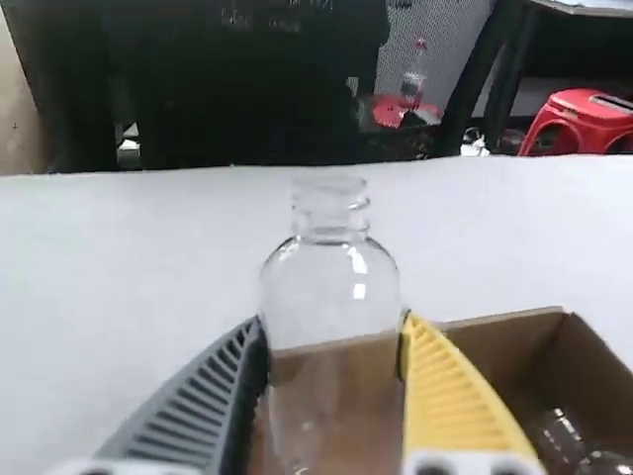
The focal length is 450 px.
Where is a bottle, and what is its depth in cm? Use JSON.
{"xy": [330, 286], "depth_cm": 11.2}
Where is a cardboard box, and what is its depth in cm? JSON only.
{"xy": [544, 360], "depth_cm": 21.0}
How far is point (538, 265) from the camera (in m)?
0.304
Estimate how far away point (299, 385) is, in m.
0.115
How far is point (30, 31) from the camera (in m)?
1.193
